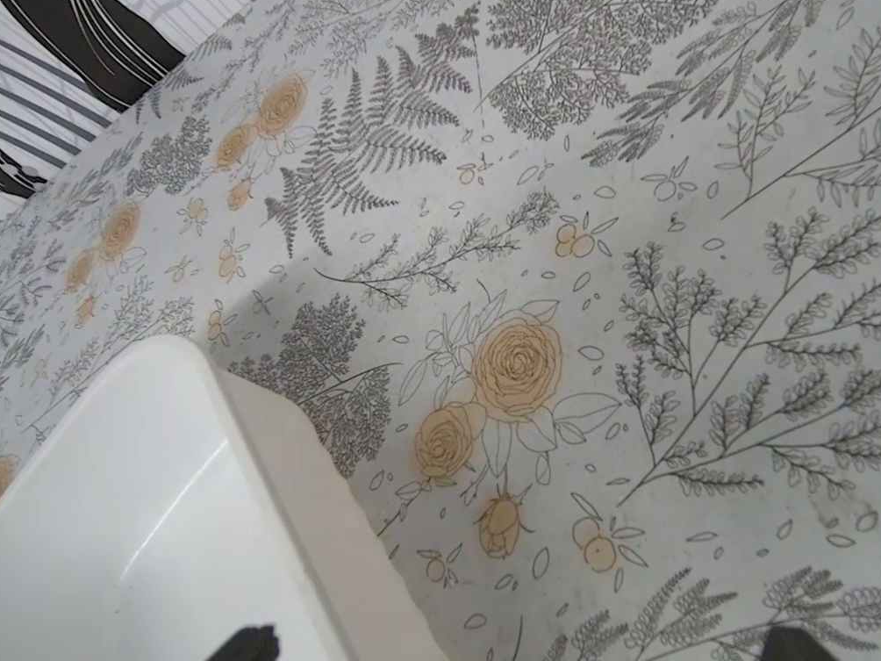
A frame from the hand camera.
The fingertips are 10.0 cm off the table.
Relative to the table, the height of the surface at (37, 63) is 5.1 cm.
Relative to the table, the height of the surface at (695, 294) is 0.0 cm.
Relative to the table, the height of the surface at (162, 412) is 3.8 cm.
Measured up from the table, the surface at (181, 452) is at 1.8 cm.
